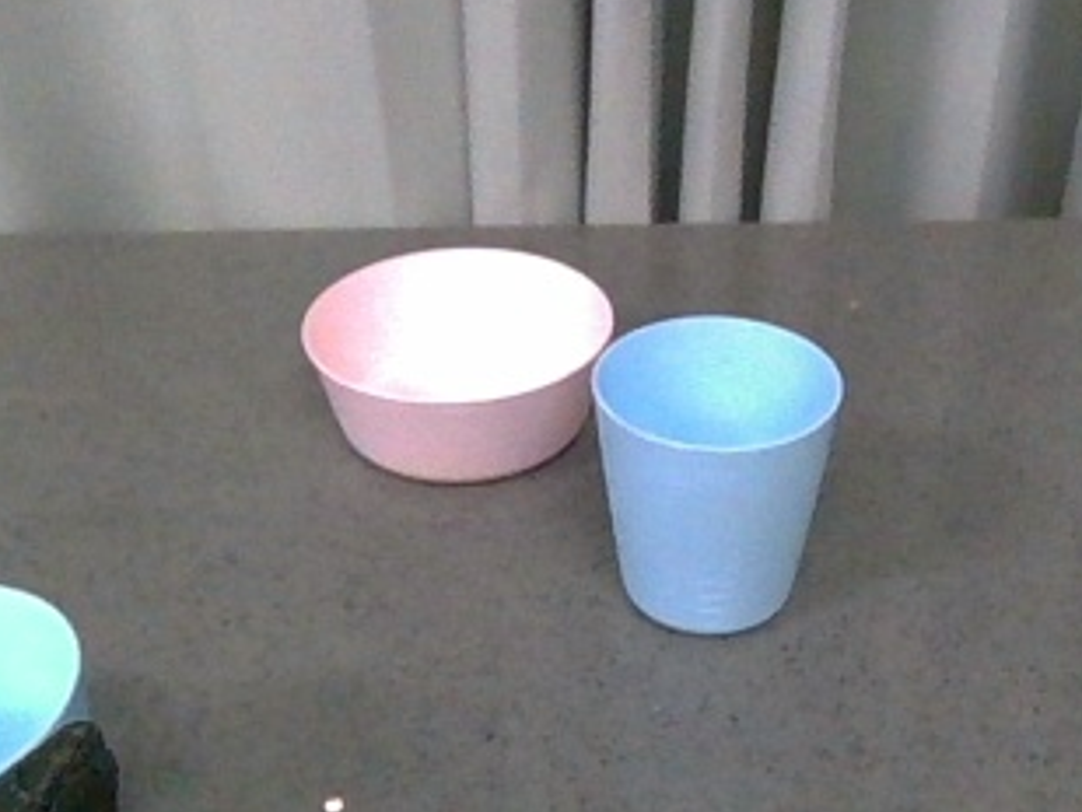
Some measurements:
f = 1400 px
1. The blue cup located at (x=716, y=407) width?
about 65 mm
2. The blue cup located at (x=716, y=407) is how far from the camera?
about 472 mm
